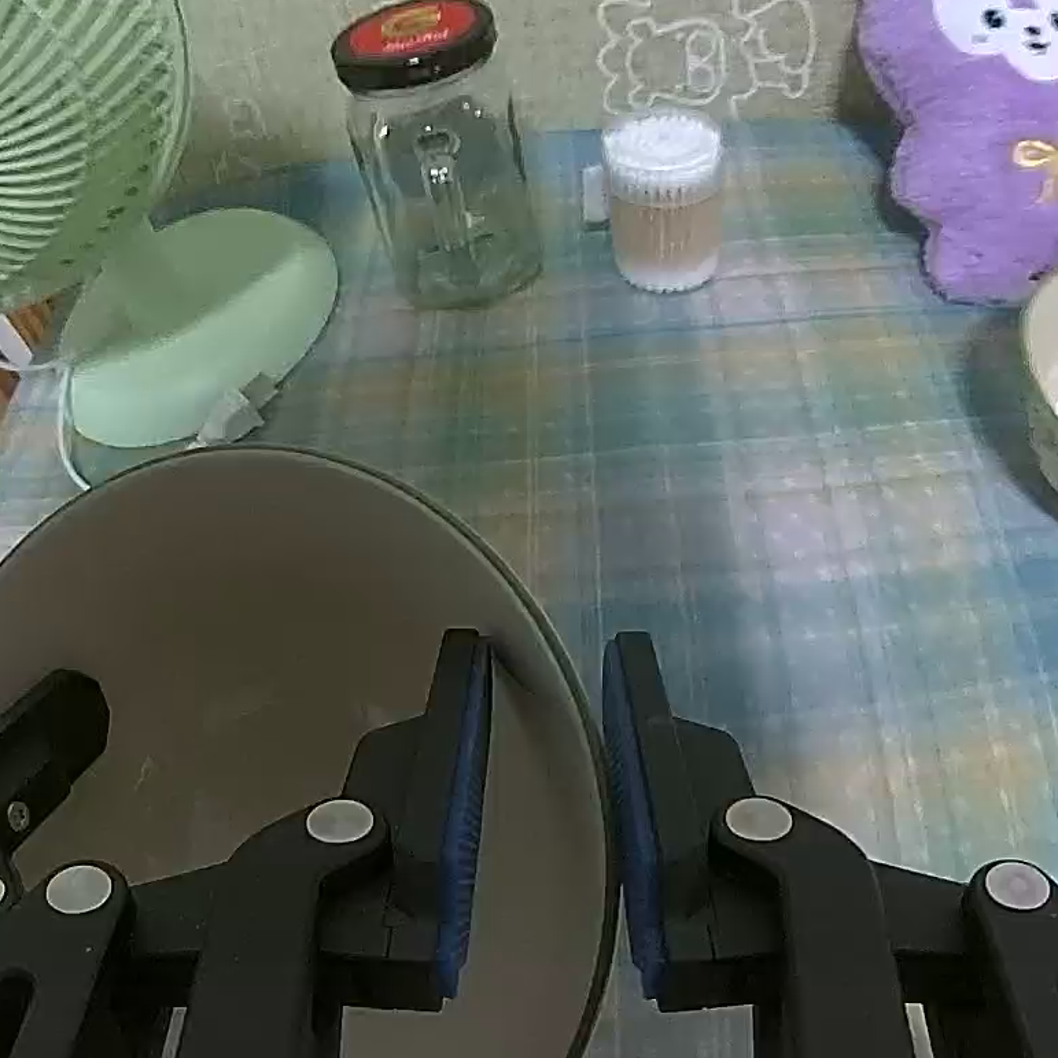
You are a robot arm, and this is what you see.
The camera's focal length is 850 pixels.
A curtain drawn sideways across the camera's view hides the purple plush sooner than the jar. Was it drawn from the left or right?
right

Turning the camera which way, left or right, would fail to move the purple plush toward the centre of the frame?
left

